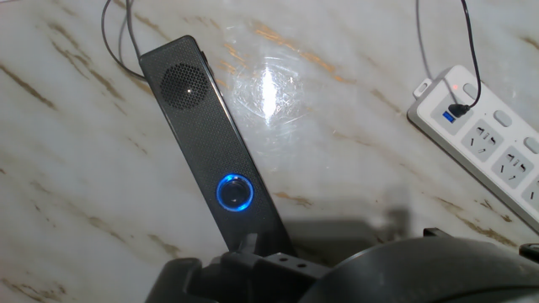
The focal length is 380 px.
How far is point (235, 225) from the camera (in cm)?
37.5
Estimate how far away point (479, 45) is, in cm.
42.5
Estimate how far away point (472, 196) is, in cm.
42.7
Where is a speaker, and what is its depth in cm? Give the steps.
Location: (174, 66)
Opposite edges: (190, 168), (243, 142)
Size in the image = √((243 − 190)² + (168 − 142)²) = 59 px
Actual size ≈ 5.8 cm
Depth = focal length × actual size ÷ size in the image = 380 × 5.8 ÷ 59 = 37.4 cm
